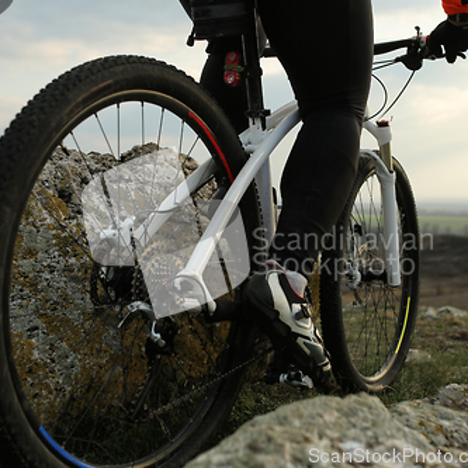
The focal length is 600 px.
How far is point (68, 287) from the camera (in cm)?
132.1
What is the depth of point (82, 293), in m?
1.331
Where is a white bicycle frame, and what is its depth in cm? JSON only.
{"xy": [262, 176], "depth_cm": 136.7}
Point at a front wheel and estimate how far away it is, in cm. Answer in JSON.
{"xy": [366, 286], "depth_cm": 177.4}
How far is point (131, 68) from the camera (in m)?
1.079
